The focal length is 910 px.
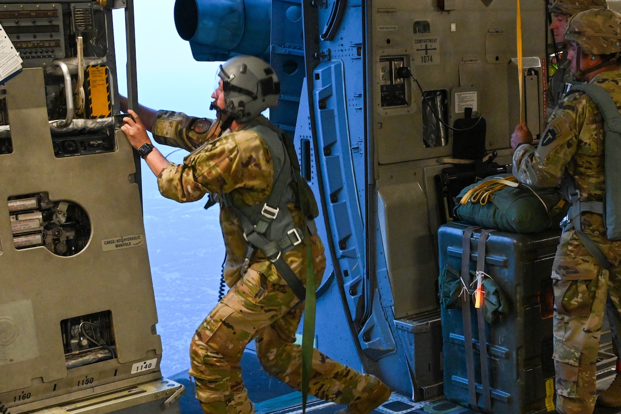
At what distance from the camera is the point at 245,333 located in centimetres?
423

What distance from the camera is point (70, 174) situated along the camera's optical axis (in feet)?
13.5

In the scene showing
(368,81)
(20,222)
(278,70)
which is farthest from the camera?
(278,70)

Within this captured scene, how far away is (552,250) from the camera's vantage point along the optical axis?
186 inches

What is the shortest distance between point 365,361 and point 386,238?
2.79 feet

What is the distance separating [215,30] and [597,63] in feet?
8.99

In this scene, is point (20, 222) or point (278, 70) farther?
point (278, 70)

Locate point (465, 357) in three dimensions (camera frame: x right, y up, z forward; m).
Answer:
(0.85, -0.82, 4.97)

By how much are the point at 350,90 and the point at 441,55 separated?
0.62m

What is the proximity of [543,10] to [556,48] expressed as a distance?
1.19 ft

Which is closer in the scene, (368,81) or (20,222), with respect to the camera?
(20,222)

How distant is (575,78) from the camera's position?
449cm

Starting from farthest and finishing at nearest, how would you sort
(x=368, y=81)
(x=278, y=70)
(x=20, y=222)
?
(x=278, y=70)
(x=368, y=81)
(x=20, y=222)

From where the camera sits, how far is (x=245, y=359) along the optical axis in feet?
22.2

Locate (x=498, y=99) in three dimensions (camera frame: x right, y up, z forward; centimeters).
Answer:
(120, 68, 574)

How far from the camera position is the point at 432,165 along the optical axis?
18.0 feet

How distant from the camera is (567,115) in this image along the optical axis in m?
4.17

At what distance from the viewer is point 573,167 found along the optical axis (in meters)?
4.29

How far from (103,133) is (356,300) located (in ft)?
6.65

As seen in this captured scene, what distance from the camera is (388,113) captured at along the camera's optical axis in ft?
17.2

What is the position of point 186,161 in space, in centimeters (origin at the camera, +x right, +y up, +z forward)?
(-56, 20, 412)

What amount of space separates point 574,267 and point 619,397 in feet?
3.64

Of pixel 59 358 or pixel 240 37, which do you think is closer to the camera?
pixel 59 358
